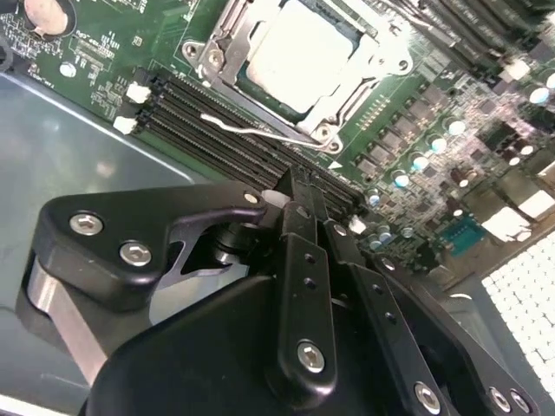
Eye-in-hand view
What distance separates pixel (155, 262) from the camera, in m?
0.070m
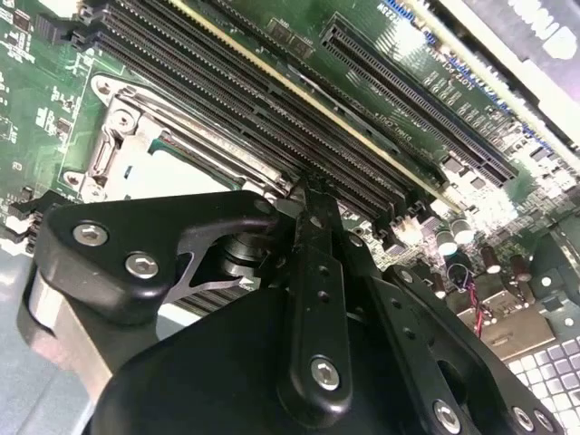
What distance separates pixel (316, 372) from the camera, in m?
0.063m
